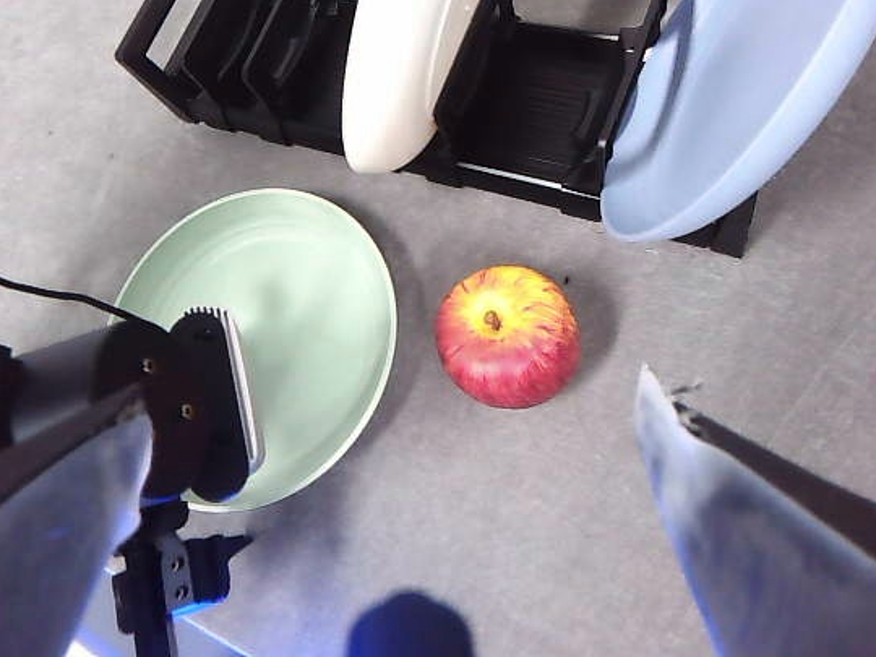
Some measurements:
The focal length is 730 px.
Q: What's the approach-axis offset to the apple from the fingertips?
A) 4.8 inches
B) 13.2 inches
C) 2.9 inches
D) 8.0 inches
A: D
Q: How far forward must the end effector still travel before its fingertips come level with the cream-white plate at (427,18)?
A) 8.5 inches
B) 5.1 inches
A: A
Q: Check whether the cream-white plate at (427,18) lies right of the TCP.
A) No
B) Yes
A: B
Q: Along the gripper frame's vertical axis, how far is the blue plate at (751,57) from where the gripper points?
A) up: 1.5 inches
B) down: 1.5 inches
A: A
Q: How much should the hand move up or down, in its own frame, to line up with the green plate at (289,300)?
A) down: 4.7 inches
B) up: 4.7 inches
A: A
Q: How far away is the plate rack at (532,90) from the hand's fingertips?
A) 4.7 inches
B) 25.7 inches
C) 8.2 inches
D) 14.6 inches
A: D
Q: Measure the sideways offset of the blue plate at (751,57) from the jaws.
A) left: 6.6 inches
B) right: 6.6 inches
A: B
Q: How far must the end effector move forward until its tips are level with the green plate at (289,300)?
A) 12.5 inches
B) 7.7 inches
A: A
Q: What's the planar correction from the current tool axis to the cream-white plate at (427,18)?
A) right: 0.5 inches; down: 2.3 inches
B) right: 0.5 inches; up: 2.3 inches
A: B
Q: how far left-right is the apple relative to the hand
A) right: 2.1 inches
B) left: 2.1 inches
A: A
